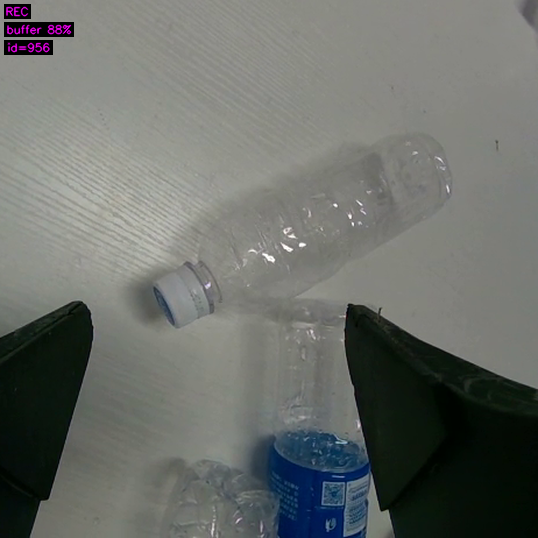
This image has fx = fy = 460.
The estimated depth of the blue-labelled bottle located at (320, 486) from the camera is 26.3 cm.
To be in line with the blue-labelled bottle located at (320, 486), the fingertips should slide 5.7 cm right.
